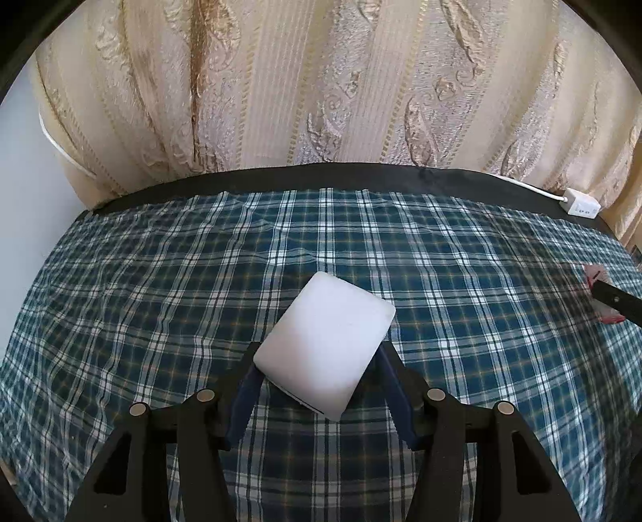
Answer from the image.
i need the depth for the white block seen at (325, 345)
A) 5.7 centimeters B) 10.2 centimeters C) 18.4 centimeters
B) 10.2 centimeters
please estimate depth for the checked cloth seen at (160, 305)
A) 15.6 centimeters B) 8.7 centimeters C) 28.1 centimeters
A) 15.6 centimeters
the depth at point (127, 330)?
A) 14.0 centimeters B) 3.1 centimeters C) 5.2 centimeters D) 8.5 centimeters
A) 14.0 centimeters
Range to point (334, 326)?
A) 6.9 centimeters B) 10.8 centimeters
B) 10.8 centimeters
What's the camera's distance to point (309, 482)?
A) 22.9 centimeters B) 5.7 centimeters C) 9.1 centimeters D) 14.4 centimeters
C) 9.1 centimeters
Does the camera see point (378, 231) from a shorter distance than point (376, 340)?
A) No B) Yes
A) No
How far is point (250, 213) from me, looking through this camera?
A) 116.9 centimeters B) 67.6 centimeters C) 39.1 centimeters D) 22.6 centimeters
D) 22.6 centimeters
